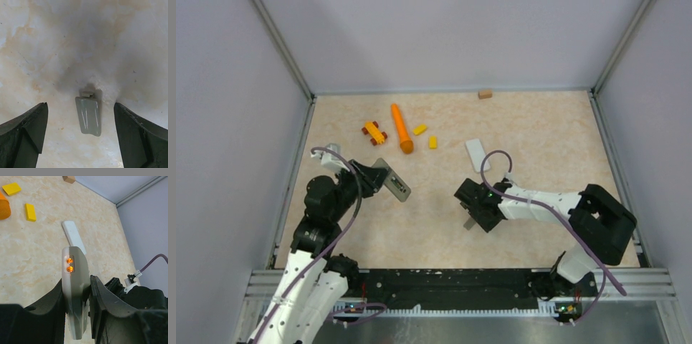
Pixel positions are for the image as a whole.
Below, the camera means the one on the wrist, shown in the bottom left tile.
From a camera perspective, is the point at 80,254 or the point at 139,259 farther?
the point at 139,259

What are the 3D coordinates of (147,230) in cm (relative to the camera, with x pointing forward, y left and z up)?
(88.3, -36.6, 17.4)

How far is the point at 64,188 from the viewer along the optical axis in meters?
0.613

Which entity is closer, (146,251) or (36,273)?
(36,273)

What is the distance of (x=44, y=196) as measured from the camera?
1.672 ft

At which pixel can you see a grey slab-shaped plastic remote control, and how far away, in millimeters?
(75, 267), 117 millimeters

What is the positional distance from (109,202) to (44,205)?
1.718ft

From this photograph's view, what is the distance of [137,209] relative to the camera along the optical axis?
92.4 centimetres

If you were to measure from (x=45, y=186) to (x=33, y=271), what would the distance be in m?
0.324

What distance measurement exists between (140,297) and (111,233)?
1.719 feet

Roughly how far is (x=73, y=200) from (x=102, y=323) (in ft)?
2.043

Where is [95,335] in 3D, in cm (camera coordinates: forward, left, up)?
(9.6, -0.7, -4.8)

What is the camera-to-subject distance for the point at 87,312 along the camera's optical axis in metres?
0.133

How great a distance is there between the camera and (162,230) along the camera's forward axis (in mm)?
828

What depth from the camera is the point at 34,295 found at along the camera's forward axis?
36.7 cm

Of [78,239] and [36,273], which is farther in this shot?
[78,239]

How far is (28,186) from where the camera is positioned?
1.538 ft

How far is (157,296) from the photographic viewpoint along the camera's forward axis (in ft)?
0.937
